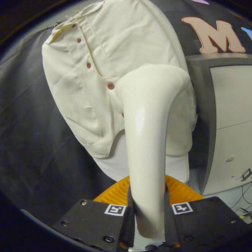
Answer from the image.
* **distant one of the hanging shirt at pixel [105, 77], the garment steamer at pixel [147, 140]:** hanging shirt
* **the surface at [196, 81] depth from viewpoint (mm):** 163
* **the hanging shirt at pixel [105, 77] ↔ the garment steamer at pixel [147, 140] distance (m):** 0.193
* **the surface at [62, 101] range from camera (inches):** 11.4
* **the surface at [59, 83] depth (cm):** 25.3
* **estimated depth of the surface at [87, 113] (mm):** 285
